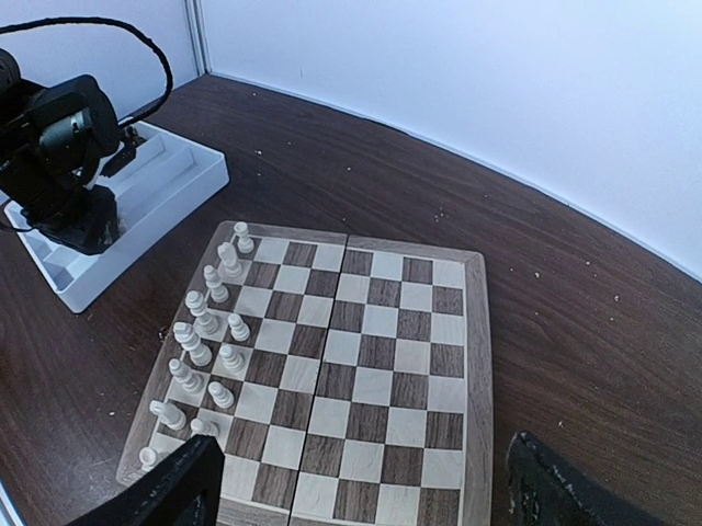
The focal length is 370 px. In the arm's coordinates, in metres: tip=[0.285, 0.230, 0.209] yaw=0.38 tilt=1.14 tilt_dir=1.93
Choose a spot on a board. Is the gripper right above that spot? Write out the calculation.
Board: at (359, 421)
Spot straight below the gripper: (354, 503)
Gap right in the image ≈ 0.004 m
Gap up in the image ≈ 0.063 m
Image right, in the arm's axes = (cos(yaw), sin(yaw)) = (cos(0.38), sin(0.38)) = (0.929, 0.371)
Image up, in the arm's axes = (-sin(yaw), cos(yaw)) = (-0.371, 0.929)
Move = gap right × image right + gap up × image up = 0.004 × (0.929, 0.371) + 0.063 × (-0.371, 0.929) = (-0.020, 0.060) m
Target = tip + move = (0.285, 0.230) + (-0.020, 0.060) = (0.265, 0.290) m
Distance to move = √((-0.020)² + 0.060²) = 0.063 m
Lined up (within 0.02 m)? 0.063 ≥ 0.02, so no
